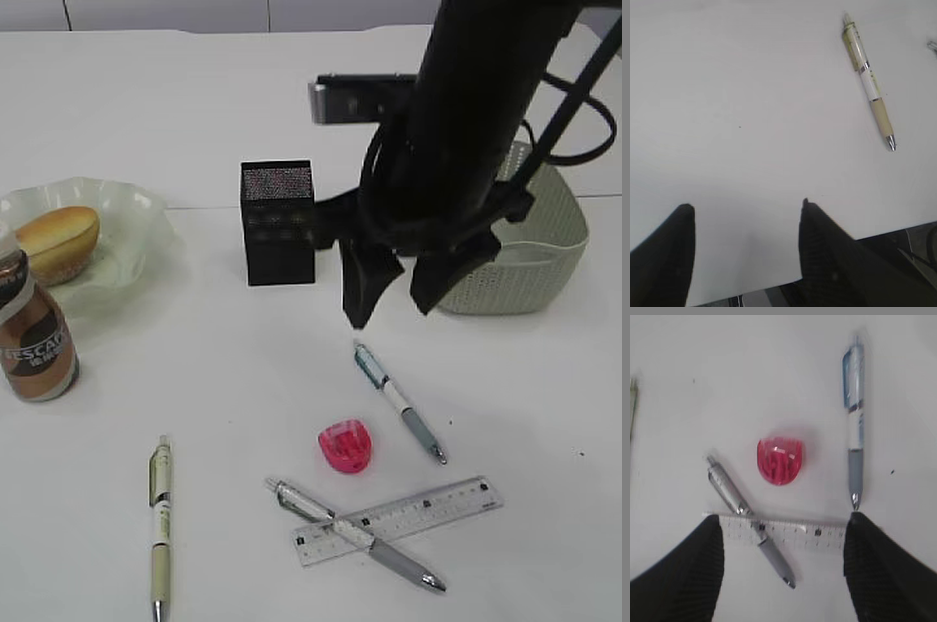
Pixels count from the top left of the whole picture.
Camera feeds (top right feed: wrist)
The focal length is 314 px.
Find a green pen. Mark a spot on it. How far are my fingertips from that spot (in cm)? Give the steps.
Where the fingertips would meet: at (748, 225), depth ~ 12.0 cm
Green pen: at (869, 79), depth ~ 32.1 cm
Forward = object depth - fingertip depth = 32.1 - 12.0 = 20.1 cm
Right of the fingertips ~ 12.6 cm
Down from the fingertips ~ -9.6 cm
Straight-line distance = sqrt(forward**2 + right**2 + down**2) = sqrt(20.1**2 + 12.6**2 + (-9.6)**2) = 25.6 cm
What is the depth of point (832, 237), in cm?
9.2
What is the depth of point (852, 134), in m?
0.323
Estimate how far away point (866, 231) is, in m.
0.316
